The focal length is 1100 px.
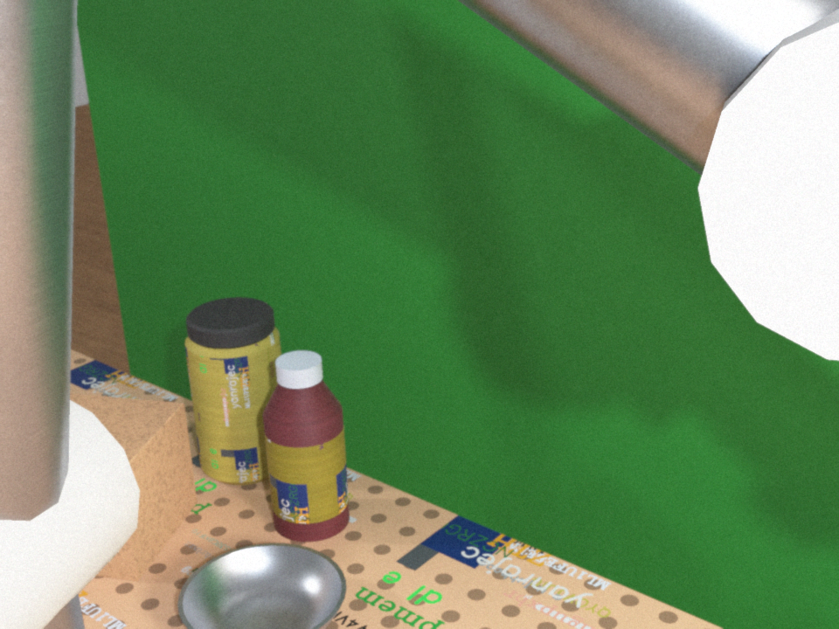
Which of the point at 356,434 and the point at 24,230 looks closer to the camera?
the point at 24,230

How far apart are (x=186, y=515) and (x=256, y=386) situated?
0.103m

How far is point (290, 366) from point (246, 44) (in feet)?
1.225

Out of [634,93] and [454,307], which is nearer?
[634,93]

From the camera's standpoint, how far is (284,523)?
0.742m

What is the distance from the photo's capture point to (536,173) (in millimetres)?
804

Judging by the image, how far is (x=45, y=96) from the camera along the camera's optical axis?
1.227ft

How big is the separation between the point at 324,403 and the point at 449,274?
216 millimetres

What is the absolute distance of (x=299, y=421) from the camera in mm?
708

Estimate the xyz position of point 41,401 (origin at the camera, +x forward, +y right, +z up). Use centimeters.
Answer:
(42.8, -14.8, -3.4)

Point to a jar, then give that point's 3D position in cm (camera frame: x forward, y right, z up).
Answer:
[232, 385], at (77.1, -13.2, -5.0)

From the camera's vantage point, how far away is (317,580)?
26.84 inches

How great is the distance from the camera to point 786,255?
0.992 ft

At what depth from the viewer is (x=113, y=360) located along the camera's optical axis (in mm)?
2900

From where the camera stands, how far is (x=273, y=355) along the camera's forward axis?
78.4 centimetres

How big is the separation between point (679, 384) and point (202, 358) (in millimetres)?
339

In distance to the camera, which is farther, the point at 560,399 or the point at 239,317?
the point at 560,399

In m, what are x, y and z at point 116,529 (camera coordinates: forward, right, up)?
(0.500, -0.138, -0.098)
